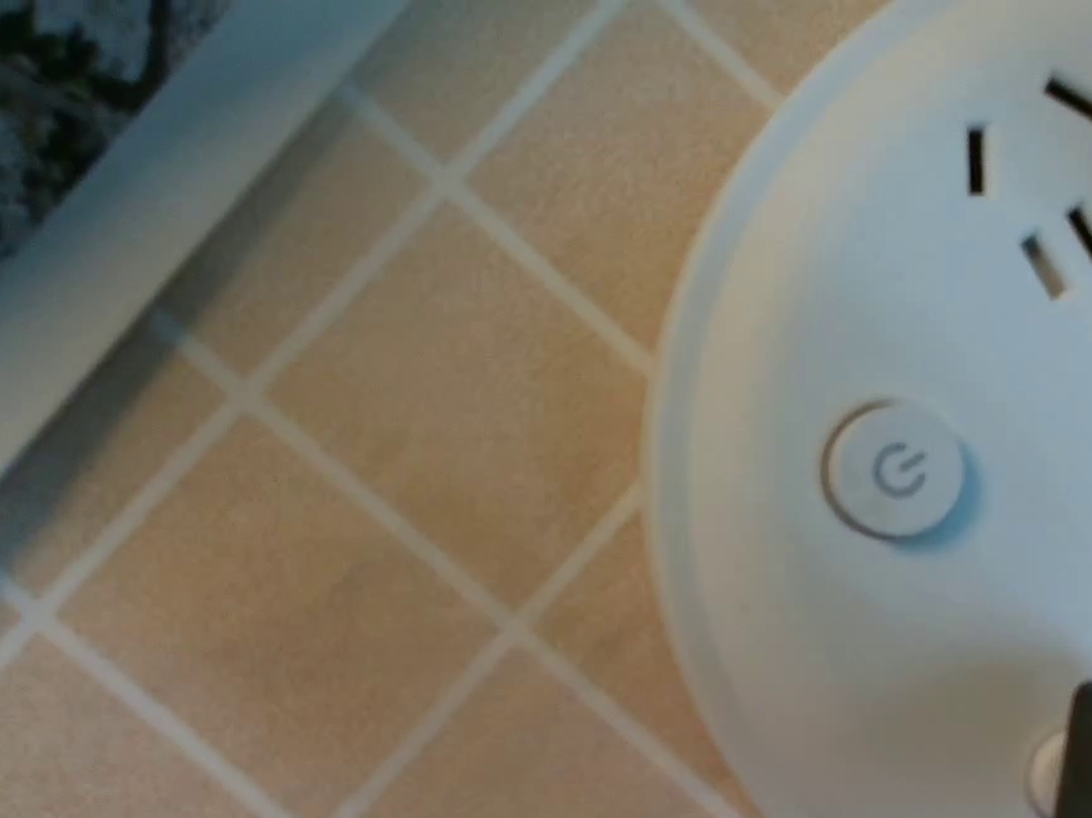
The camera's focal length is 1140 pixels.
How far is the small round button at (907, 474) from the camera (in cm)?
12.8
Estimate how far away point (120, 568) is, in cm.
15.1
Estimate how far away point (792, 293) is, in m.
0.130
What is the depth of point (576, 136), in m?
0.158
